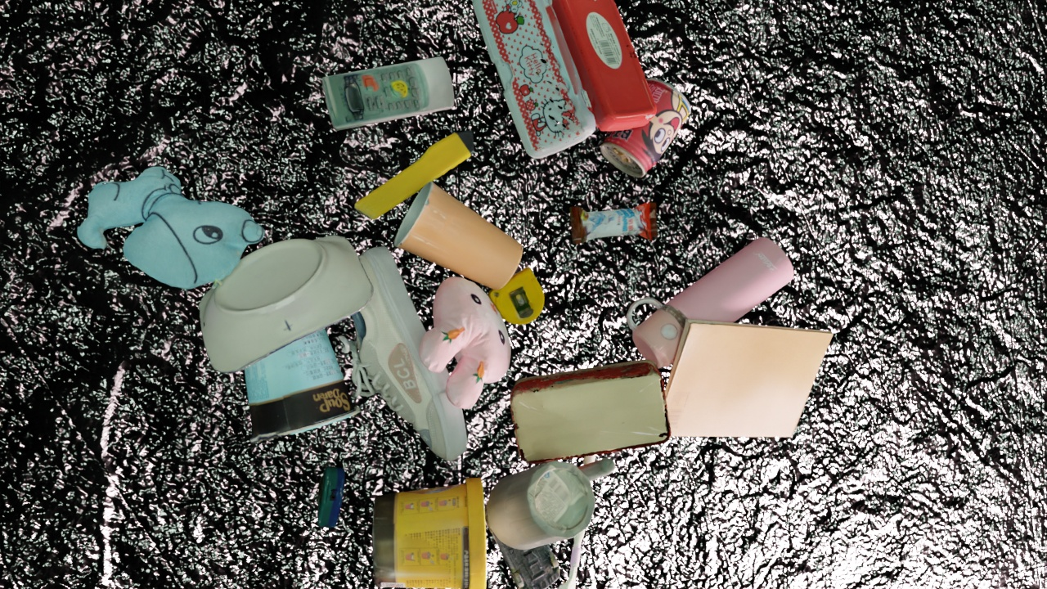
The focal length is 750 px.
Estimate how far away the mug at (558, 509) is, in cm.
81.4
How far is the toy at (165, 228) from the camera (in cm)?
72.8
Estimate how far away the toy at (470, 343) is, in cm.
77.7
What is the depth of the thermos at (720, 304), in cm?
88.9
